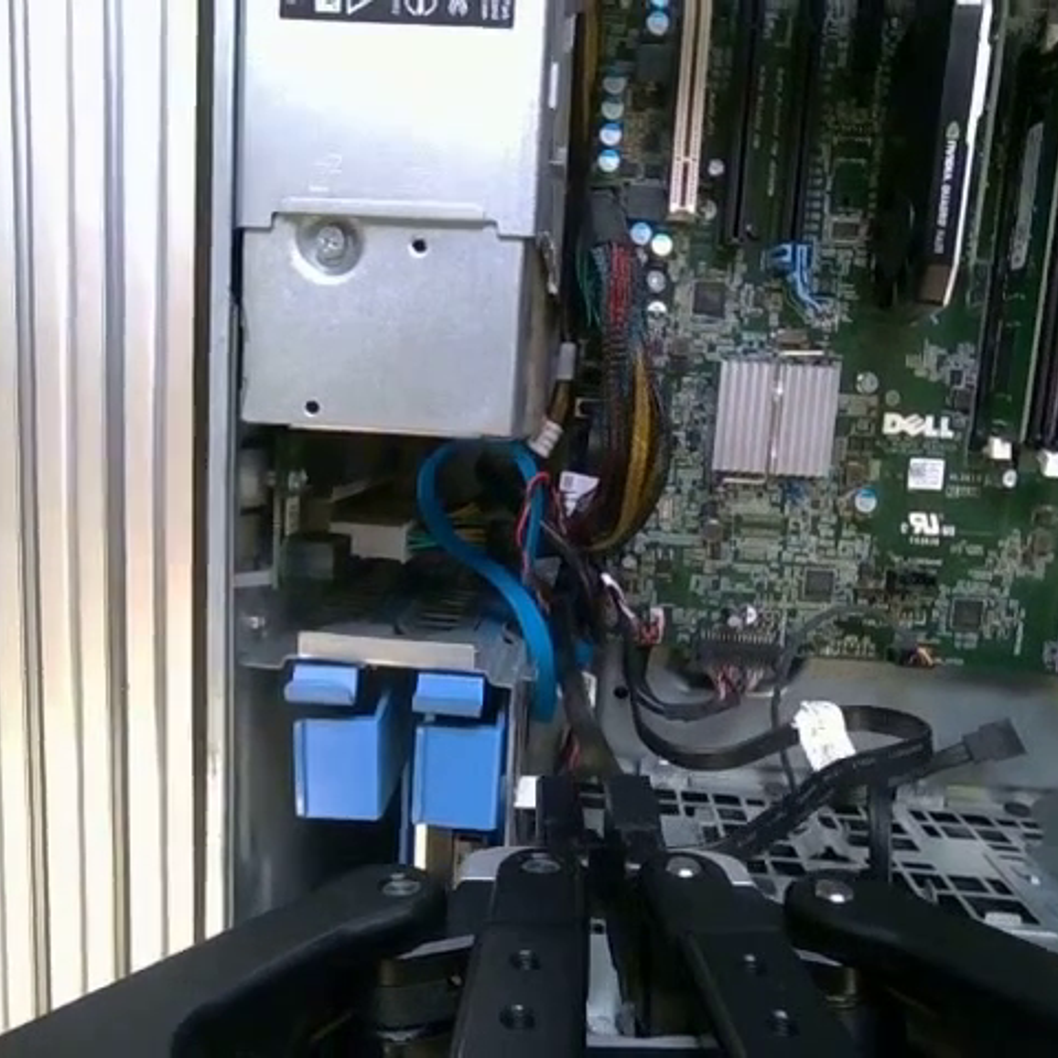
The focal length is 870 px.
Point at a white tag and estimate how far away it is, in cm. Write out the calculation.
Pixel: (818, 721)
Edge pixels: (812, 702), (832, 760)
Span in pixels = √((832 − 812)² + (760 − 702)²) = 61 px
Actual span ≈ 1.7 cm
Depth = focal length × actual span ÷ span in pixels = 870 × 1.7 ÷ 61 = 24.2 cm
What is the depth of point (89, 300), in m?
0.36
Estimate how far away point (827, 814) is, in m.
0.34
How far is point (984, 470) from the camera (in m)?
0.33
